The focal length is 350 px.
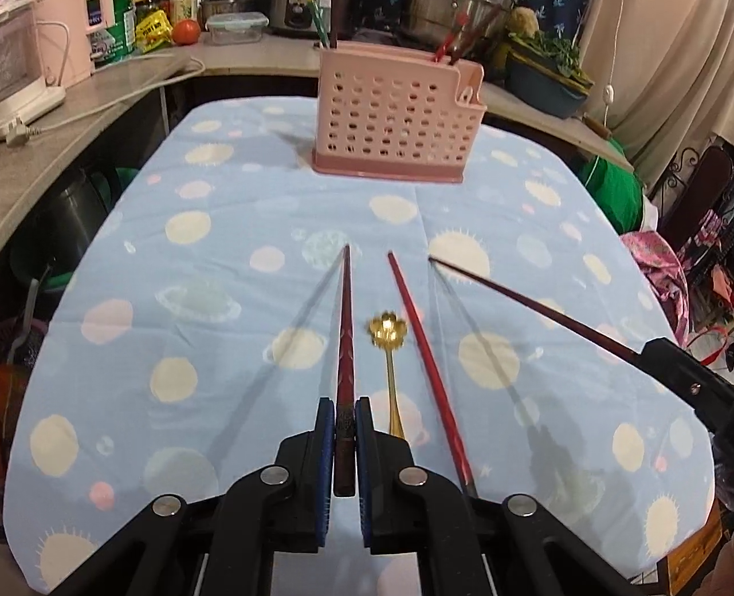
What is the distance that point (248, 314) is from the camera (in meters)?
0.249

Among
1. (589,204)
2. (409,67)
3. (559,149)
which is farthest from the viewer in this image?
(559,149)

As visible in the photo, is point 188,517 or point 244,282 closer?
point 188,517

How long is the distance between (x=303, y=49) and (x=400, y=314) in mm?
708

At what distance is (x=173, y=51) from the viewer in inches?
23.46

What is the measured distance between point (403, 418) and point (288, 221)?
0.203 m

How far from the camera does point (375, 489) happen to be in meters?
0.075

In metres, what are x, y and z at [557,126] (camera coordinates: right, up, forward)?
(0.447, 0.401, 0.661)

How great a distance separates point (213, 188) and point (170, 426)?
0.823 ft

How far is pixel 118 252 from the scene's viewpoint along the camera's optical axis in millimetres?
262

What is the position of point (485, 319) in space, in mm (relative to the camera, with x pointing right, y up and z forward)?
(100, -17, 285)

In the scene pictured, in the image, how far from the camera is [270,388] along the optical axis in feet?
0.713

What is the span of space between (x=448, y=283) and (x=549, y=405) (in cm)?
13.5

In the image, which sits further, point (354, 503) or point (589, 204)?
point (589, 204)

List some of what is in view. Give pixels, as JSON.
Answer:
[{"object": "dark red chopstick", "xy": [345, 345]}]

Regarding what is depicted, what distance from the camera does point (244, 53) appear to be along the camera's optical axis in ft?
1.928

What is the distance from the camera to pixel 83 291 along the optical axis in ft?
0.759

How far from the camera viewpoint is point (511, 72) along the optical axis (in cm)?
69.3
